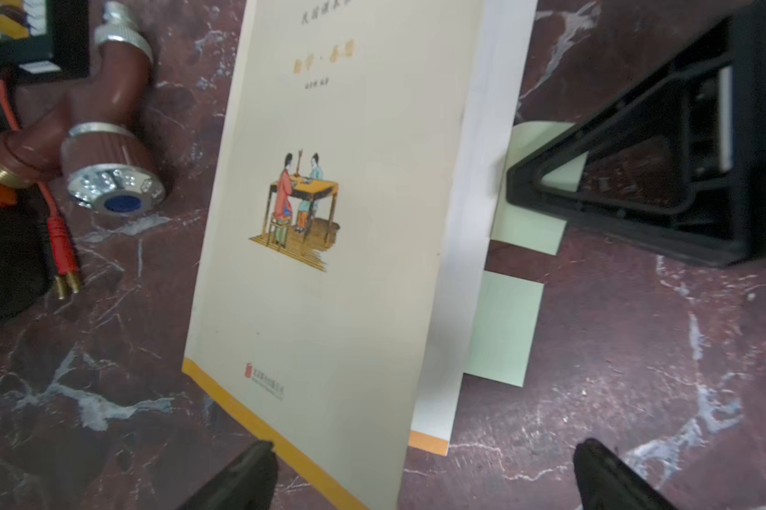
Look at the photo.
If the pale green paper sticky note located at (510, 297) tows the book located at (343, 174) behind it, which way is the pair heading in the image, left or right? right
Reading the photo as a north-up map, which of the book or the pale green paper sticky note would you reach first when walking in from its northern edge? the book
A bar sliding in from the right side of the image would reach which one last, the pale green paper sticky note or the book? the book
If you convert top-origin pixel y to y-up coordinates using y' = height - y, which has the smaller y', the pale green paper sticky note or the book? the pale green paper sticky note
